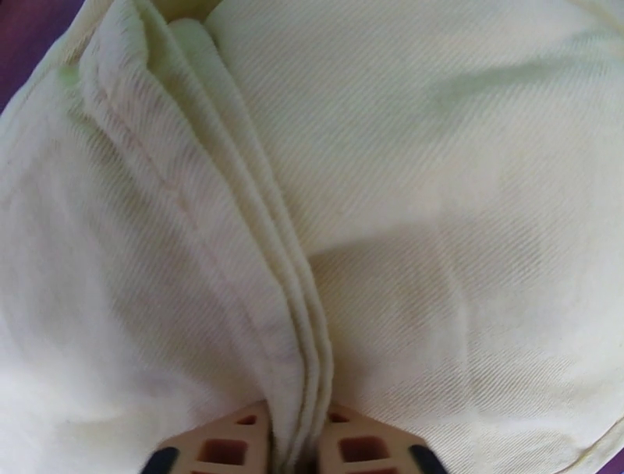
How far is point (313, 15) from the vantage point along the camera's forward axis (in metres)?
0.068

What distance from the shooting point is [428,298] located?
0.075 m

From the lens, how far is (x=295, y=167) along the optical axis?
76mm

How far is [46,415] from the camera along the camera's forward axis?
0.380ft

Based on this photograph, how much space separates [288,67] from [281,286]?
53 mm

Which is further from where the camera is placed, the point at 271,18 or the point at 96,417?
the point at 96,417

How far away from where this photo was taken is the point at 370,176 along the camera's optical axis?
71 mm

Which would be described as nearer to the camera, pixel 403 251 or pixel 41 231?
pixel 403 251

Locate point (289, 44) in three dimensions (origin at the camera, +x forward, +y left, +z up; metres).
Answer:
(0.071, 0.002, 0.051)

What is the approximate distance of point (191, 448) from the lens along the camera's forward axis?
0.207 ft

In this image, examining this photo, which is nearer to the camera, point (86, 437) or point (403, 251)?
point (403, 251)

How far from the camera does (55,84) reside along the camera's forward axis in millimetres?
85

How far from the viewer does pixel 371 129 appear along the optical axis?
0.071 meters

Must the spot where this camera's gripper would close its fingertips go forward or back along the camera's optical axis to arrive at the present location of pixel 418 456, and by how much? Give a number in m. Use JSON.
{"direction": "back", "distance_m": 0.033}

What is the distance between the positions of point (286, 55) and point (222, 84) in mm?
18

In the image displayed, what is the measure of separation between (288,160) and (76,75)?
0.089 meters

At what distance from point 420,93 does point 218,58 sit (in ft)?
0.175

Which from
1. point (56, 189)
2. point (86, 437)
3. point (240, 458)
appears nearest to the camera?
point (240, 458)

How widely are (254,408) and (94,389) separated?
76 mm

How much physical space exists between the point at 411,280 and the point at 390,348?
0.061 ft

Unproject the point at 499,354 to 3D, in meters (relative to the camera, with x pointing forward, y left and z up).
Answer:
(0.074, -0.056, -0.030)

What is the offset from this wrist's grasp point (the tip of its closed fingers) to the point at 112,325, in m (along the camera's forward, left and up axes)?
(0.002, 0.063, 0.022)

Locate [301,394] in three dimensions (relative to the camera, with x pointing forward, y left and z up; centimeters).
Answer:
(7.4, -0.1, -3.6)

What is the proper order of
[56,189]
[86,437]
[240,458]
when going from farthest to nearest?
[86,437] → [56,189] → [240,458]

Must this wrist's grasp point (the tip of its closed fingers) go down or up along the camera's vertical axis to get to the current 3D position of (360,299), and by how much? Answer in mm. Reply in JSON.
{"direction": "up", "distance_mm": 35}

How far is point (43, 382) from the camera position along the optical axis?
111 mm

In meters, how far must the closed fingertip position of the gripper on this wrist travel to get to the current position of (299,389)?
0.021
